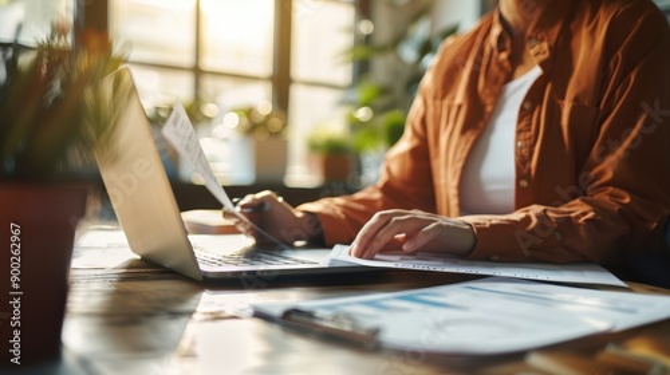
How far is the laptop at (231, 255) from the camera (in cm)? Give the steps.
Opposite edges: (113, 72), (352, 272)
Actual size ≈ 32.4 cm
Size in pixels = √((352 - 113)² + (272 - 72)²) = 312 px
Focal length ≈ 650 px
Depth = focal length · actual size / size in pixels = 650 · 32.4 / 312 = 67.5 cm
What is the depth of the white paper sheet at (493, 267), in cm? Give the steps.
Opposite edges: (329, 254), (617, 277)
Actual size ≈ 32.1 cm
Size in pixels = √((617 - 329)² + (277 - 254)²) = 289 px
Depth = focal length · actual size / size in pixels = 650 · 32.1 / 289 = 72.2 cm
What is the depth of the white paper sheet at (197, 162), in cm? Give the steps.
Opposite edges: (176, 102), (234, 213)
Actual size ≈ 14.0 cm
Size in pixels = √((234 - 176)² + (213 - 102)²) = 125 px
Depth = focal length · actual size / size in pixels = 650 · 14.0 / 125 = 72.8 cm
